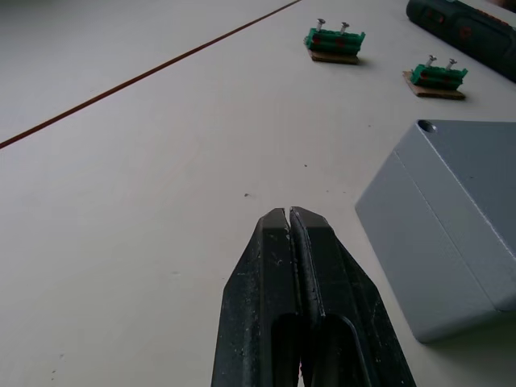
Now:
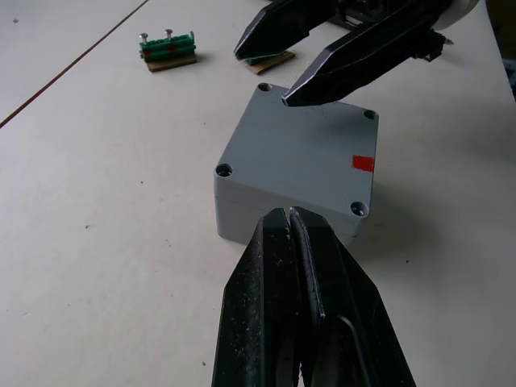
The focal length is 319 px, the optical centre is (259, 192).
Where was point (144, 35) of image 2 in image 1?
[321, 21]
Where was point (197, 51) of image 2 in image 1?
[359, 53]
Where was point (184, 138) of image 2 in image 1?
[346, 135]
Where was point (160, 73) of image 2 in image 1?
[321, 64]
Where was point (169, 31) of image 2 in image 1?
[345, 25]
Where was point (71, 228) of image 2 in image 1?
[227, 191]
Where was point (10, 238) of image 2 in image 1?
[164, 180]
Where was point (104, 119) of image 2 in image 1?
[265, 91]
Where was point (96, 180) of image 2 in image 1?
[256, 148]
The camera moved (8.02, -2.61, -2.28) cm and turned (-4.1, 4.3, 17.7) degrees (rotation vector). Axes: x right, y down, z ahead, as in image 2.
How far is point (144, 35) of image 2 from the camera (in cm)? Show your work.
In image 1: (321, 21)
Lens distortion: small
Corrected for the turn = (321, 21) rotated by (4.1, -4.3, -17.7) degrees = (239, -16)
Parallax in x = 239 − 144 = 95 px
Pixels from centre = 239 − 259 = -20 px
Depth = (focal length × move right − pixels from centre × move ahead) ÷ parallax = (319 × 8.02 − (-20) × (-2.28)) ÷ 95 = (2558.38 − 45.6) ÷ 95 = 2512.78 ÷ 95 = 26.5 cm
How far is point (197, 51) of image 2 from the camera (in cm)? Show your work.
In image 1: (359, 53)
Lens distortion: small
Corrected for the turn = (359, 53) rotated by (4.1, -4.3, -17.7) degrees = (286, 7)
Parallax in x = 286 − 197 = 89 px
Pixels from centre = 286 − 259 = 27 px
Depth = (focal length × move right − pixels from centre × move ahead) ÷ parallax = (319 × 8.02 − 27 × (-2.28)) ÷ 89 = (2558.38 − (-61.56)) ÷ 89 = 2619.94 ÷ 89 = 29.4 cm
